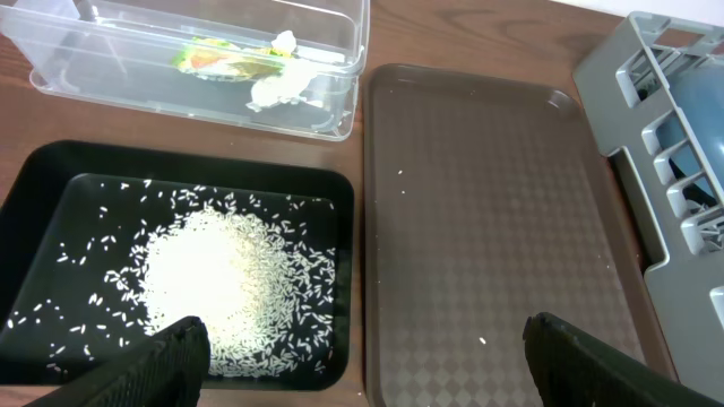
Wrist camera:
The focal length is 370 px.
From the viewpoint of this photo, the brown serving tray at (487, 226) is 0.394 m away.
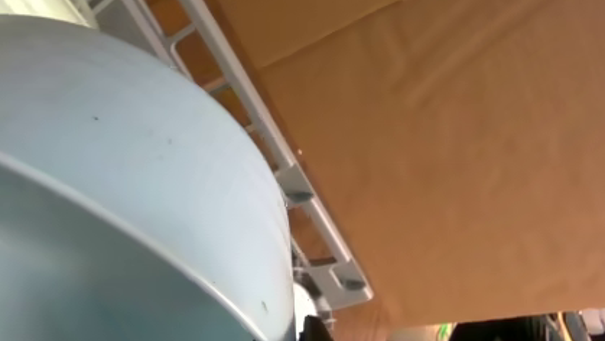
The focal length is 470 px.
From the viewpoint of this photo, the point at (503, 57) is 0.442 m away.
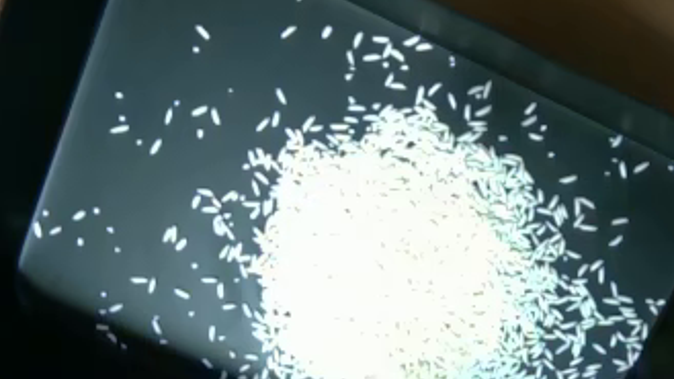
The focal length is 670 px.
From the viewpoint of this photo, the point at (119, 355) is 0.293 m away.
